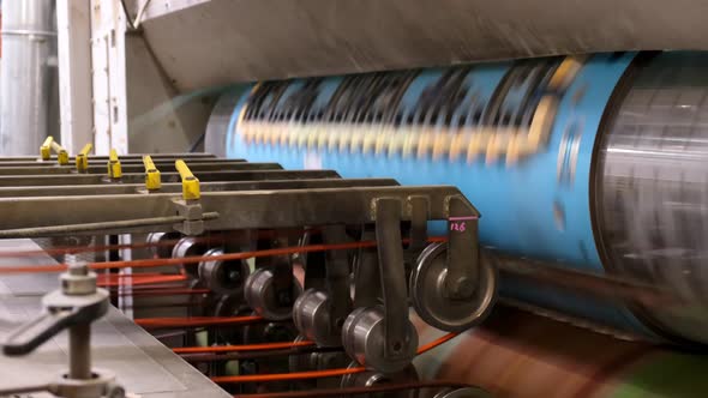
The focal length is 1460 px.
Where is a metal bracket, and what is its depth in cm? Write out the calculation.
Pixel: (391, 276)
Edge pixels: (387, 198), (397, 357)
Span in pixels = √((397 - 387)² + (357 - 198)²) = 159 px
True span ≈ 18.2 cm
Distance from the camera = focal length · true span / span in pixels = 1460 · 18.2 / 159 = 167.1 cm
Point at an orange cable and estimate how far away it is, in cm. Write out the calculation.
Pixel: (317, 372)
Edge pixels: (214, 381), (456, 333)
Span in pixels = √((456 - 214)² + (381 - 333)²) = 247 px
True span ≈ 30.5 cm
Distance from the camera = focal length · true span / span in pixels = 1460 · 30.5 / 247 = 180.3 cm
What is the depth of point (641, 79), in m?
1.57
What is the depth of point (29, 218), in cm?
154.2
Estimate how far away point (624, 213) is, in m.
1.54
